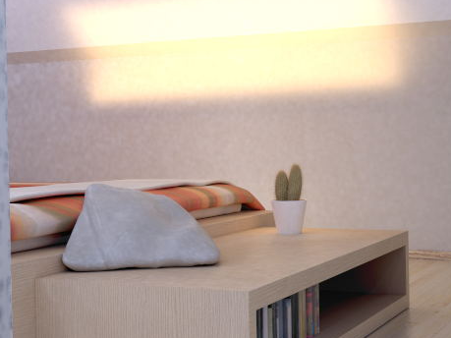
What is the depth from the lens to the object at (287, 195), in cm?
344.4
